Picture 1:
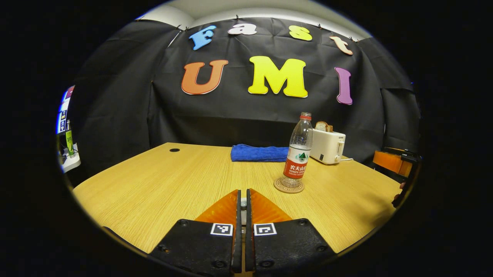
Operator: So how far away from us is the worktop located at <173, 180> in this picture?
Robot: 27.4 cm
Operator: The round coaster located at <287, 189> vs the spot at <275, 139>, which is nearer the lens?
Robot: the round coaster located at <287, 189>
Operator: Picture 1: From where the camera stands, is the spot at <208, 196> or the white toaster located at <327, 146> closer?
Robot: the spot at <208, 196>
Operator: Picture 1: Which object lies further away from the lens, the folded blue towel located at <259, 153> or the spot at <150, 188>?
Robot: the folded blue towel located at <259, 153>
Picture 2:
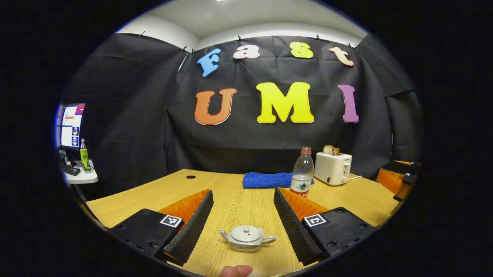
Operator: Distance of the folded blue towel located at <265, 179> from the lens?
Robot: 54.3 cm
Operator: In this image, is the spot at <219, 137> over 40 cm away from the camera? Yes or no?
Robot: yes
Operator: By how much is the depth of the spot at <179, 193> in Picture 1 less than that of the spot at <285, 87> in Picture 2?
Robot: 44.1 cm
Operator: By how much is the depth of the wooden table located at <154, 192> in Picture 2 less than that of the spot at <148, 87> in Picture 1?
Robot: 23.6 cm
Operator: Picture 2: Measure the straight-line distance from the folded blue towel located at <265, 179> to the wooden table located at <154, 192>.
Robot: 48.8 cm
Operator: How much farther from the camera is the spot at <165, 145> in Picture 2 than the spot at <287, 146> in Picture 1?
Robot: 10.1 cm
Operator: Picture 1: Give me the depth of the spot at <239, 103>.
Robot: 62.7 cm
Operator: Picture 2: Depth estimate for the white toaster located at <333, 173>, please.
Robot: 41.4 cm
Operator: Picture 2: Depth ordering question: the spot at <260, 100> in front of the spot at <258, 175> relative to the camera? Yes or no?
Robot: no
